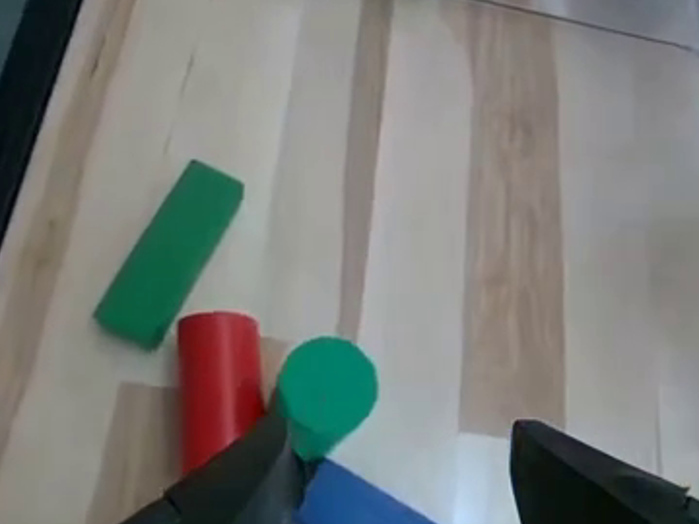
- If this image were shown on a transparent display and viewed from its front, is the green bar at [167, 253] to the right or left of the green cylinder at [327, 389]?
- Left
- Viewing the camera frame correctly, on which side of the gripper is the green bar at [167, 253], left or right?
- Left
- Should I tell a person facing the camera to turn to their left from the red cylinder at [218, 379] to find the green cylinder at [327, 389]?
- Yes
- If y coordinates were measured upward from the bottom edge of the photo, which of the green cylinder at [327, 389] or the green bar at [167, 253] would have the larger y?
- The green bar
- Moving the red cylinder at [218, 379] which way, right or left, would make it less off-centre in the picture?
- Right
